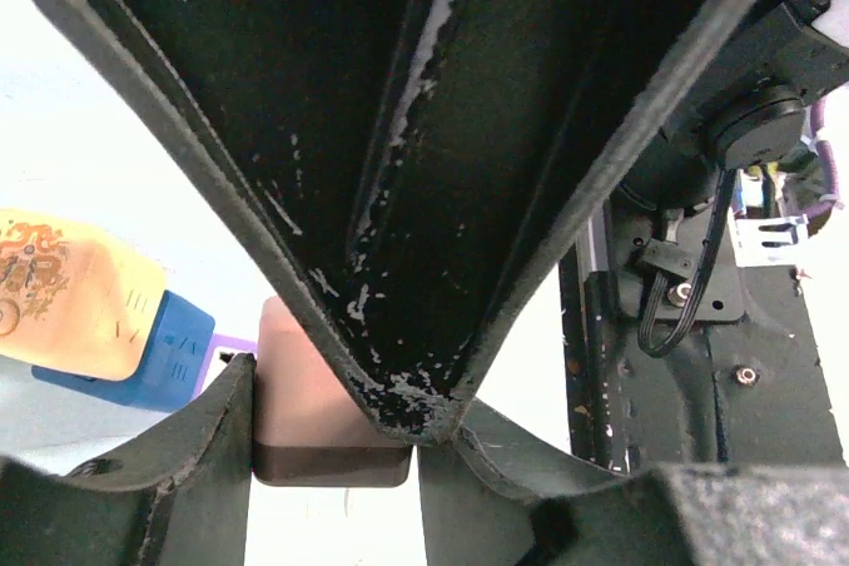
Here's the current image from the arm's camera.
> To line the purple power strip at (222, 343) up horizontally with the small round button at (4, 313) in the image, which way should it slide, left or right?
left
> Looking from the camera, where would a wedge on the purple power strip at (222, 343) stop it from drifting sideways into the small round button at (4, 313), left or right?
left
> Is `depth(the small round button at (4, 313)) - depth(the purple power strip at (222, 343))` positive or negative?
negative
